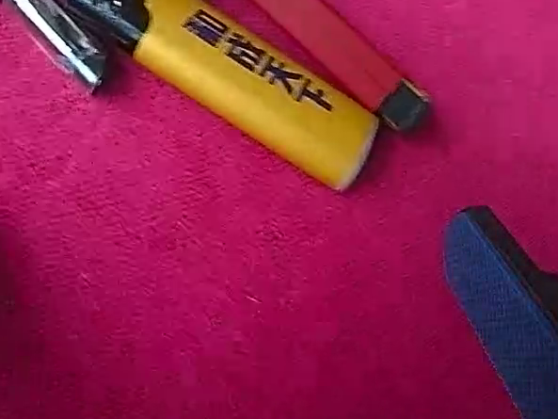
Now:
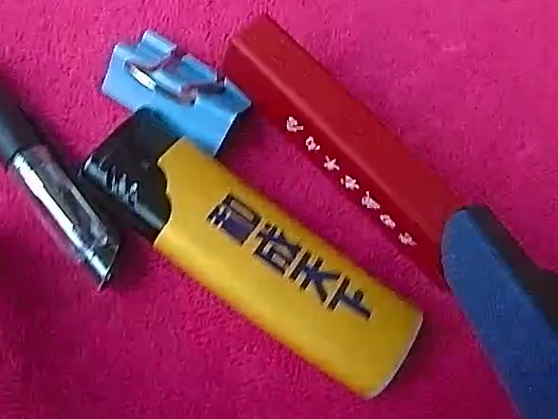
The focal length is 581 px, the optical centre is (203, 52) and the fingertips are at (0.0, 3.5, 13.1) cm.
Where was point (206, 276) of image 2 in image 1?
[183, 78]
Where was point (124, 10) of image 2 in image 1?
out of view
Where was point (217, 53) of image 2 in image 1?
out of view
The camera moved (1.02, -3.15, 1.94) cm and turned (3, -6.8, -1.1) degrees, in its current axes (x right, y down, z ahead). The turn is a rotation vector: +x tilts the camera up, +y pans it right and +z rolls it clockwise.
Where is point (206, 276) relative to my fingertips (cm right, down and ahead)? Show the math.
Match in image 1: (183, 78)
Lens distortion: large, but it mostly cancels out here
With the camera's turn undone = (183, 78) rotated by (-3, 6.8, 1.1) degrees = (251, 109)
Parallax in y = 109 - 276 = -167 px
Pixels from centre = 109 - 52 = 57 px
Depth = (focal length · move down - pixels from centre · move ahead) / parallax = (581 · (-3.15) - 57 · 1.94) / (-167) = (-1830.15 - 110.58) / (-167) = -1940.73 / (-167) = 11.6 cm
Right of the camera ≈ 0.1 cm
Down from the camera ≈ 4.7 cm
Offset = (right, down, depth) - fingertips = (0.1, 4.7, 11.6) - (0.0, 3.5, 13.1) = (0.1, 1.2, -1.5) cm
Between the fingers? yes
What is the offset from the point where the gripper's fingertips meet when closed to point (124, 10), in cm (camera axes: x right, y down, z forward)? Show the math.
Match in image 1: out of view, so can't triangulate
Depth ≈ 15.6 cm
Right of the camera = (x - centre x) · depth / focal length = (124 - 203) · 15.6 / 581 = -2.1 cm
Down from the camera = (y - centre y) · depth / focal length = (10 - 52) · 15.6 / 581 = -1.1 cm
Offset = (right, down, depth) - fingertips = (-2.1, -1.1, 15.6) - (0.0, 3.5, 13.1) = (-2.1, -4.6, 2.5) cm
Between the fingers? no
